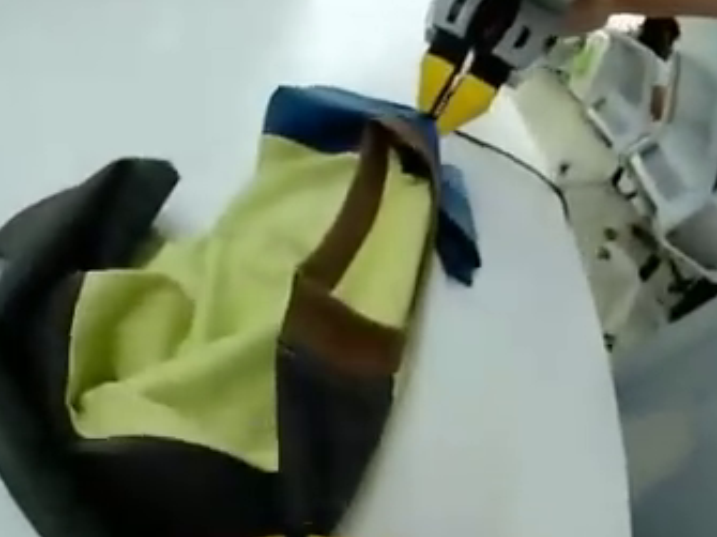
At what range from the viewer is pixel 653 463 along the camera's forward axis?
22.0cm

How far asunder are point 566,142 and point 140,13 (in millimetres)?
2802

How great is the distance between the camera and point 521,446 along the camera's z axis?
202mm

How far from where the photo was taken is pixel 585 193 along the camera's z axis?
2.181 metres

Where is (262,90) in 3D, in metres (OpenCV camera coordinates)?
(-0.082, -0.166, 0.390)

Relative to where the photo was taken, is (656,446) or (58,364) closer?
(58,364)

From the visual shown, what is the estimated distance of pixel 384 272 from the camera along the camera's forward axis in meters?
0.216

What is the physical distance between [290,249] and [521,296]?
15.4 centimetres

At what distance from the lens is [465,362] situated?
0.749ft

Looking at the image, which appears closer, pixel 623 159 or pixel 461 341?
pixel 461 341

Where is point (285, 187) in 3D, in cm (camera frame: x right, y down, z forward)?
(-3.8, -4.4, 23.9)

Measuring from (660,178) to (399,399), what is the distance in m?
1.484

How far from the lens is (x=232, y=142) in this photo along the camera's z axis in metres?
0.315

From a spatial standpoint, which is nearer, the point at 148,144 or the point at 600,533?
the point at 600,533

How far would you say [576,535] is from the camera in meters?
0.175

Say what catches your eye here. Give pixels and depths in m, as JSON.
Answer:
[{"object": "garment", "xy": [236, 358], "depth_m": 0.161}]

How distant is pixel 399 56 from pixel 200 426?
0.556 metres

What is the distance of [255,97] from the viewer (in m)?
0.376
